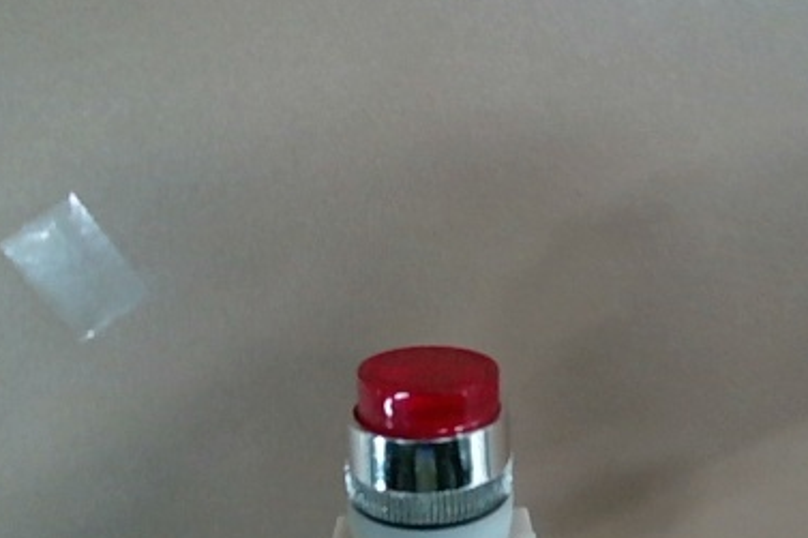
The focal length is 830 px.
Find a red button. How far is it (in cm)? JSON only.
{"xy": [414, 391], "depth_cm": 12.8}
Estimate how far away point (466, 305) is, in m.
0.20
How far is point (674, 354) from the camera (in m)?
0.21
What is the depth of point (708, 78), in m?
0.19
